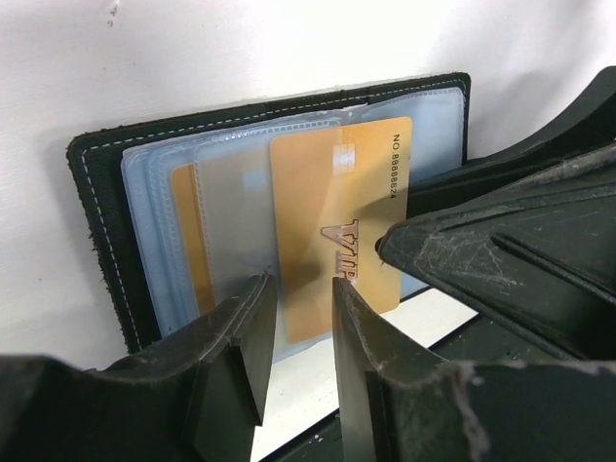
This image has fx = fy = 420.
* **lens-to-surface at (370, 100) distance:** 156 mm
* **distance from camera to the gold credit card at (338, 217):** 156 mm
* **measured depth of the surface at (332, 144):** 143 mm
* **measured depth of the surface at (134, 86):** 116 mm
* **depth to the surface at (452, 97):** 176 mm
